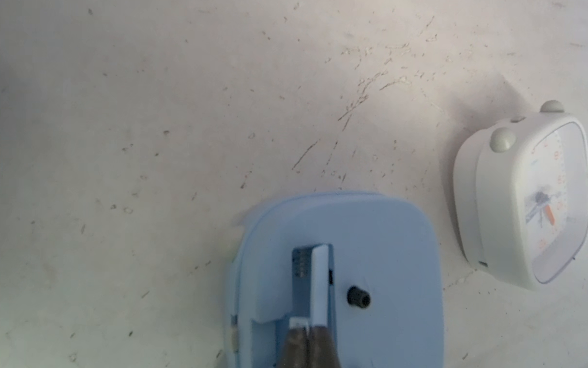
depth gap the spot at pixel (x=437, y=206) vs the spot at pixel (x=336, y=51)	3.2 centimetres
